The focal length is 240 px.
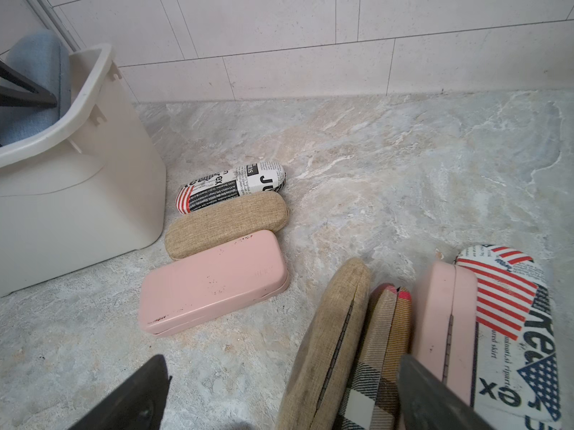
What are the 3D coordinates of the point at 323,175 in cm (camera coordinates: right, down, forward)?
(5.2, -5.3, 36.5)

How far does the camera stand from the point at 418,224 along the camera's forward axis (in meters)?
0.289

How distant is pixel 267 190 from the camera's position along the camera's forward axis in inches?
13.06

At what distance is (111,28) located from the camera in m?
0.523

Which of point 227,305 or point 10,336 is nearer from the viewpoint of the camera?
point 227,305

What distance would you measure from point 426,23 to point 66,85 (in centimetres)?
49.4

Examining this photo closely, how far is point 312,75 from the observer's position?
1.613 ft

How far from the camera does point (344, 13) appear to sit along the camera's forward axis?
41.5 cm

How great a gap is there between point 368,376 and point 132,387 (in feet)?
0.480

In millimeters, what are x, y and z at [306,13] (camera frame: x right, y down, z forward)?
(32, -316, 428)

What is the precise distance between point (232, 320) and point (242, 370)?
0.048 m

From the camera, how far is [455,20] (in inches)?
15.25

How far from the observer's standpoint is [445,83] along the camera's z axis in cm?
44.6

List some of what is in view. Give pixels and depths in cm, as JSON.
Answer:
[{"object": "tan case", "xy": [329, 335], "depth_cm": 17.9}, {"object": "blue case", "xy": [34, 70], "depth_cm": 24.4}, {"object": "marble counter", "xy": [391, 156], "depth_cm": 36.3}, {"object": "tiled wall", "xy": [280, 45], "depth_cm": 46.9}]

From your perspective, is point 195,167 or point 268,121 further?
point 268,121

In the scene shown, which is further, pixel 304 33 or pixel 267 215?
pixel 304 33

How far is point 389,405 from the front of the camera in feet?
0.500

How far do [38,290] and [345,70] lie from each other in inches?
23.82
